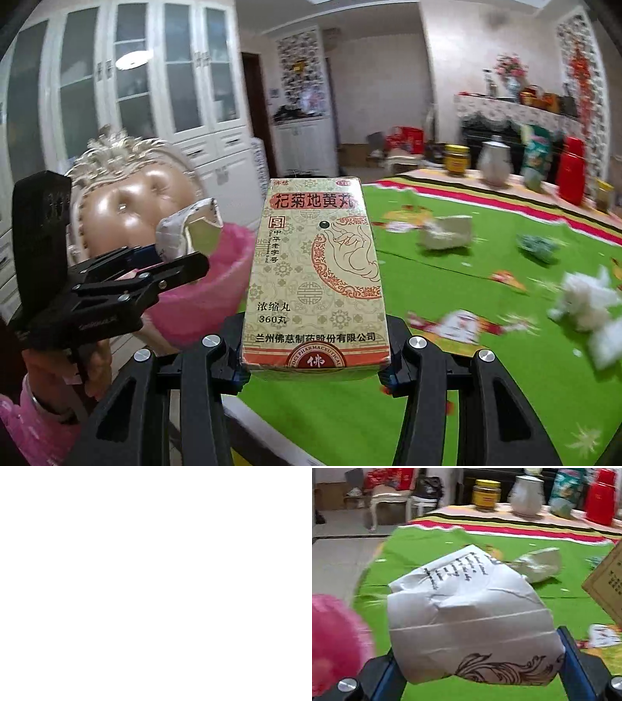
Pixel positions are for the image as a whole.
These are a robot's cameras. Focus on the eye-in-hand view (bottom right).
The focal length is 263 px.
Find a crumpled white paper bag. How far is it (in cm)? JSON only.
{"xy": [469, 624], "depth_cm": 9.6}
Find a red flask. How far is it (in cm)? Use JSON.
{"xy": [599, 496], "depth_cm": 100.2}
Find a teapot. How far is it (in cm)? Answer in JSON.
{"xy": [527, 496], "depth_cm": 90.4}
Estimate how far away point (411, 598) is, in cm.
9.8
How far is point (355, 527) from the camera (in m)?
2.90
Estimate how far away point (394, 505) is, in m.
2.94
